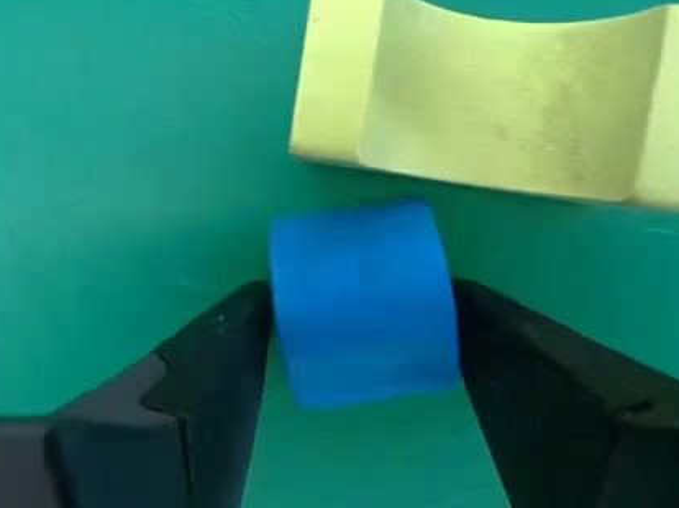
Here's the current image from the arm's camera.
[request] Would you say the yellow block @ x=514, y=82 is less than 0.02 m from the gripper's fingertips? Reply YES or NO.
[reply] NO
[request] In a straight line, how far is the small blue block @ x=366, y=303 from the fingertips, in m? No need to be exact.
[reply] Around 0.03 m
